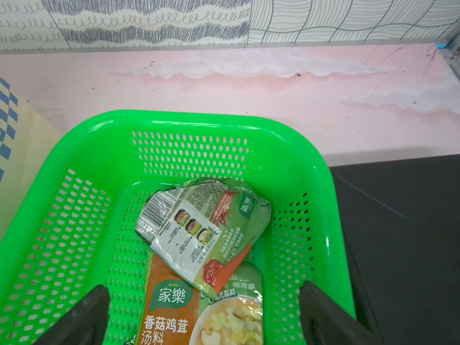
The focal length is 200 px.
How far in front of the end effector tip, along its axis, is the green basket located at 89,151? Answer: 147 mm more.
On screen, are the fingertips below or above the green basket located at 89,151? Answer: The fingertips appear below the green basket located at 89,151 in the image.
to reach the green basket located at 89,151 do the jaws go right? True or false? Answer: False
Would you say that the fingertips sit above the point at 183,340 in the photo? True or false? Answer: True.
